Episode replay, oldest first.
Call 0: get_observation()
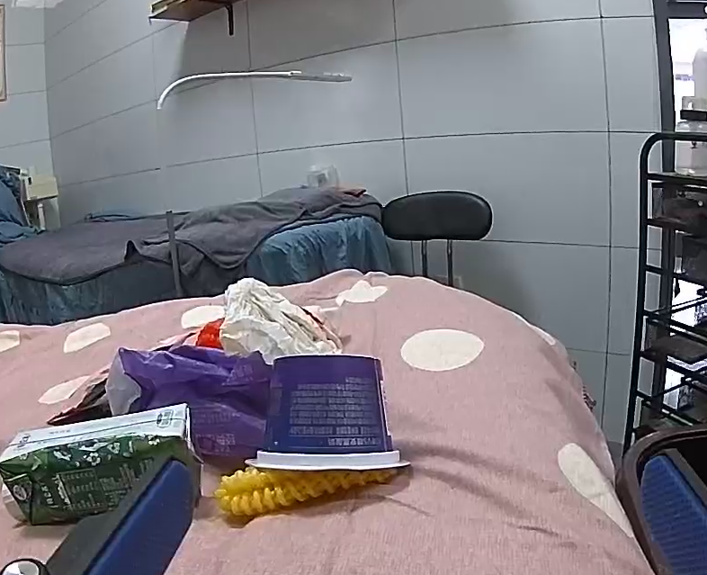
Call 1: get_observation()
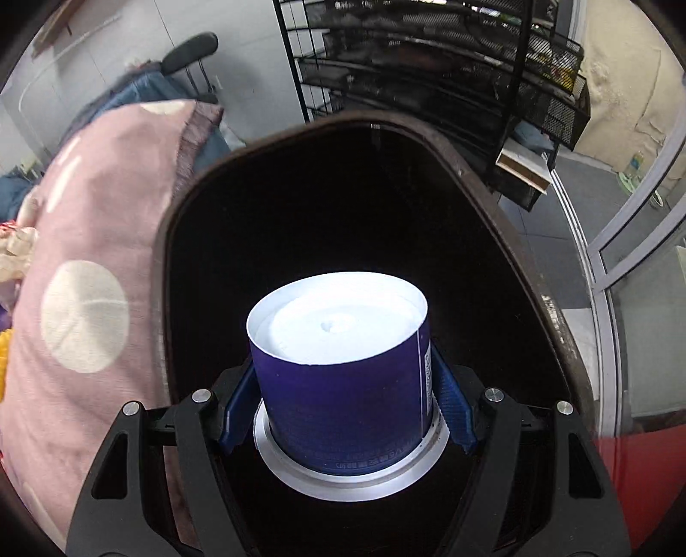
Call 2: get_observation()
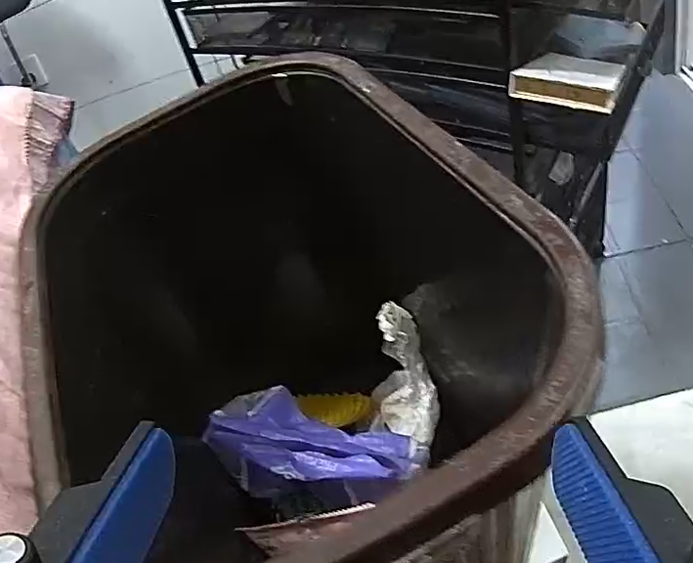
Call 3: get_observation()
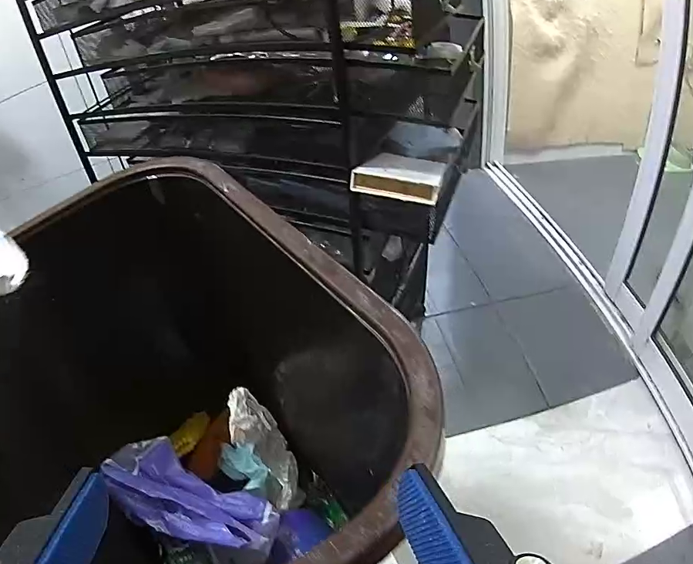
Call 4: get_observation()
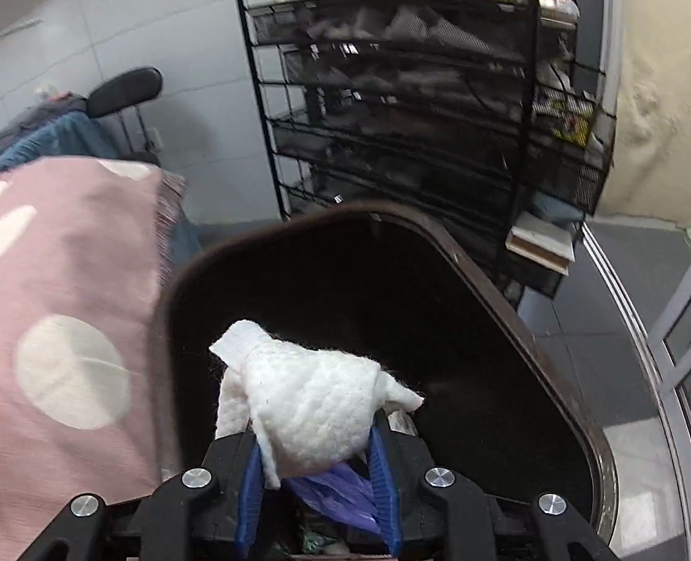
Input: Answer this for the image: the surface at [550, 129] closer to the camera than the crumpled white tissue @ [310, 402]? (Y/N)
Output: N
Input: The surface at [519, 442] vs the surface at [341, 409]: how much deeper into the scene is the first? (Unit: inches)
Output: 4.1
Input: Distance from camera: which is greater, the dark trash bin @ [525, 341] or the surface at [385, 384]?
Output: dark trash bin @ [525, 341]
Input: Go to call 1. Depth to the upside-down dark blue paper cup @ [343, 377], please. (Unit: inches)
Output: 2.5
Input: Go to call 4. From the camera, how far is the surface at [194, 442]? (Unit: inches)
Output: 7.2
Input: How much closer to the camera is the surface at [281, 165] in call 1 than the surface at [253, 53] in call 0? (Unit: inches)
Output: 63.8
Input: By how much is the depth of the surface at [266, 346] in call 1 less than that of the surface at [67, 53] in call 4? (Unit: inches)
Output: 33.3
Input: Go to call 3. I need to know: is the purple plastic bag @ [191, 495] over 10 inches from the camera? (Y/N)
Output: Y
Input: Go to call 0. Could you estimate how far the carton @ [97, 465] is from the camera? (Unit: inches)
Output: 10.5
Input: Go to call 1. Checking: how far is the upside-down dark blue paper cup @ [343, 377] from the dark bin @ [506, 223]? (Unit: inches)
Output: 4.6
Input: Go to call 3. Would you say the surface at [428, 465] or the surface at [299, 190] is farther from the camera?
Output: surface at [299, 190]
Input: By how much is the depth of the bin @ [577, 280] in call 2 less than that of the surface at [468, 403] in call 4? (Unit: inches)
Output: 3.1
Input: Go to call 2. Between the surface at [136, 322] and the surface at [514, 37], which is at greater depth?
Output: surface at [514, 37]
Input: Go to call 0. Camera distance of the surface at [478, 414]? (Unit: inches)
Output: 13.5
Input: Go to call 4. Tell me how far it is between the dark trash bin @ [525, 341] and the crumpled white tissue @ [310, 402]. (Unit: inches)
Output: 5.7
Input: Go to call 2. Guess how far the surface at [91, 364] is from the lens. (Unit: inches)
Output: 11.0
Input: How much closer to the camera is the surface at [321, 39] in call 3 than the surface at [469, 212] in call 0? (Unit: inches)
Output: 37.7
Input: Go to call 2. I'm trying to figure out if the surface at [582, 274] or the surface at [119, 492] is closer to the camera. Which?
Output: surface at [119, 492]
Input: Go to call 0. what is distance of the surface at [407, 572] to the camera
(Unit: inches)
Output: 8.2
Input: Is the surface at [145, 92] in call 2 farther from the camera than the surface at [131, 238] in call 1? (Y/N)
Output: Y
